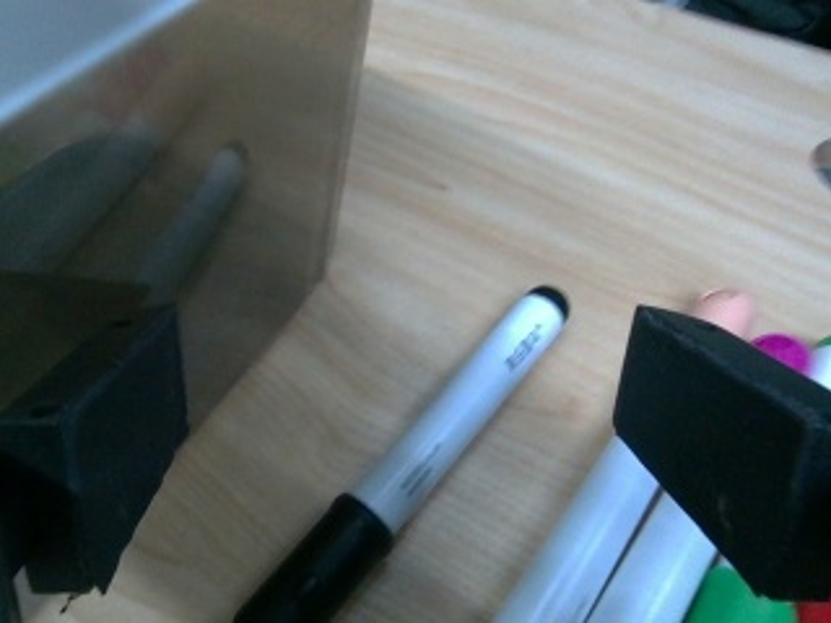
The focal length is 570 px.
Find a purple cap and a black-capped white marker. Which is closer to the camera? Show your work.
Purple cap: pixel (798, 351), depth ≈ 15.7 cm
Black-capped white marker: pixel (305, 590), depth ≈ 12.1 cm
Comparison: 12.1 < 15.7
Answer: black-capped white marker
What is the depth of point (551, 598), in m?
0.12
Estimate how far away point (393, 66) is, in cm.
25.8
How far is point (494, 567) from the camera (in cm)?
13.7
